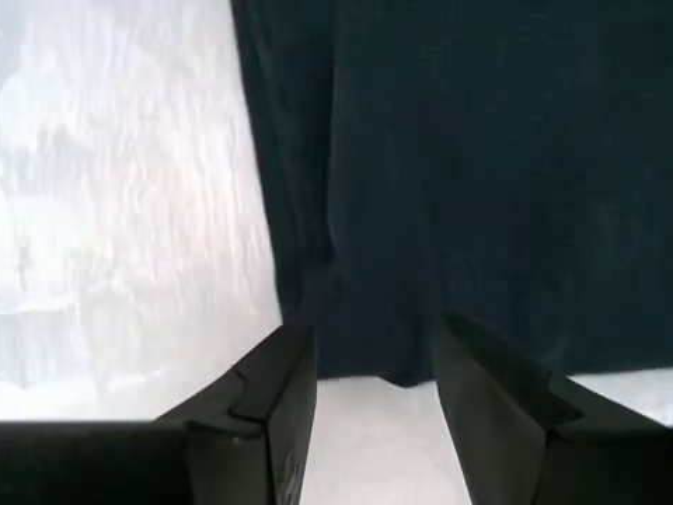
Is the point at <380, 157> more distant from the camera than 6 inches?
Yes.
The point at <196, 177> — depth? Give it in inches. Just the number.
9.8
How far is the point at <139, 131> from where the picture was taken? Give it in inches. Just the number.
10.0
ok so the point at <76, 185> and the point at <139, 470>, which one is further away from the camera in this shot
point at <76, 185>
Where along the depth axis is the point at <631, 293>, counting from the camera? Give it in inches. Just the number.
8.9
How far is it from the point at <631, 293> over to the point at <76, 185>? Give it in inches. Just the number.
11.8
